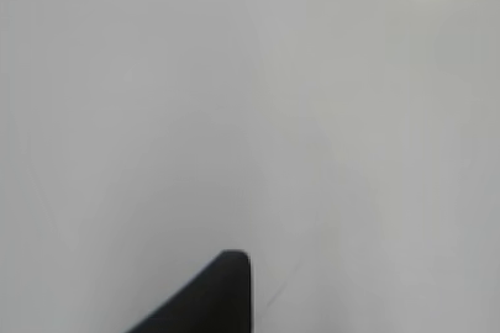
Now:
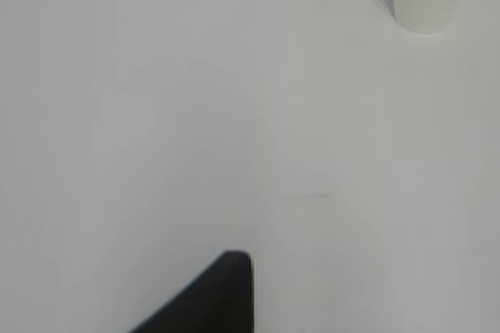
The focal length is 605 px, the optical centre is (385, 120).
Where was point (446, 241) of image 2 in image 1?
[436, 193]
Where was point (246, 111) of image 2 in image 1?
[248, 65]
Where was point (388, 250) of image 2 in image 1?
[381, 200]
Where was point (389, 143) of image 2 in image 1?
[385, 100]
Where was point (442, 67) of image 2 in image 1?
[439, 29]
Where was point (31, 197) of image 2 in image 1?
[42, 139]
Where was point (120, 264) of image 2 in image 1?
[128, 204]
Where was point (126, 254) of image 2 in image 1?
[134, 195]
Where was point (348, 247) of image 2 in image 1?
[344, 195]
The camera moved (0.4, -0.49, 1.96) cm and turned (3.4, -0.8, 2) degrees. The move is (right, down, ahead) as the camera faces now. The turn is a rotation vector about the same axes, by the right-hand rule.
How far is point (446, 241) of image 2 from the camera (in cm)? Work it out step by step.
In image 1: (436, 193)
Lens distortion: small
Corrected for the turn = (436, 193) rotated by (-3.4, 0.8, -2) degrees = (448, 228)
Shift in y = 228 - 241 = -13 px
Pixels from centre = 228 - 120 = 108 px
Depth = (focal length * move down - pixels from centre * move ahead) / shift = (605 * (-0.49) - 108 * 1.96) / (-13) = (-296.45 - 211.68) / (-13) = -508.13 / (-13) = 39.1 cm
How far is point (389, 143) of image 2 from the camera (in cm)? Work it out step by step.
In image 1: (385, 100)
Lens distortion: small
Corrected for the turn = (385, 100) rotated by (-3.4, 0.8, -2) degrees = (393, 136)
Shift in y = 136 - 143 = -7 px, too small to triangulate
Depth by eye ≈ 44.1 cm
